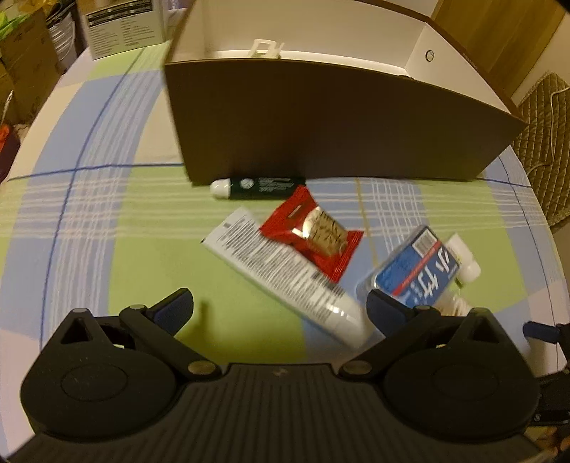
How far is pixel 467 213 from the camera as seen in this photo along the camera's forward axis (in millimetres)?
254

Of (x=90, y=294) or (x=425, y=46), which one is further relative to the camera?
(x=425, y=46)

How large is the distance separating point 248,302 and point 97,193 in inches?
6.76

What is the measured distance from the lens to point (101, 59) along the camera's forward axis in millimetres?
297

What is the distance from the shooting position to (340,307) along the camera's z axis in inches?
6.45

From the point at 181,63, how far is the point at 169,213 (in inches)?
4.94

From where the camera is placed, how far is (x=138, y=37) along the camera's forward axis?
29.6 centimetres

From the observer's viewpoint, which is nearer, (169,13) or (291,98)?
(291,98)

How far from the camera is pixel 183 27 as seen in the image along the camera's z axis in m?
0.15

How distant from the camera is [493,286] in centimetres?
21.5

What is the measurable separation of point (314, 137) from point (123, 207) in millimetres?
170

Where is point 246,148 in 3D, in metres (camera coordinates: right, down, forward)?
(-0.025, -0.058, 0.190)

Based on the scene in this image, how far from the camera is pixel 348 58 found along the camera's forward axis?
1.147ft

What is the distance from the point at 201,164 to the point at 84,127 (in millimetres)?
187

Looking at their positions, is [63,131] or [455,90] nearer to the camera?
[63,131]

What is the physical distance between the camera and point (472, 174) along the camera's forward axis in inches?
10.26

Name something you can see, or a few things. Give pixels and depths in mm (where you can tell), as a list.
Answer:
- quilted chair cushion [541,142]
- white tube [285,274]: 178 mm
- red snack packet [314,232]: 186 mm
- dark green tube [259,185]: 219 mm
- blue tissue pack [416,270]: 180 mm
- brown cardboard box [320,120]: 172 mm

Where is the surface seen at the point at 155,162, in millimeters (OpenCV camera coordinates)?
(-119, -61, 227)
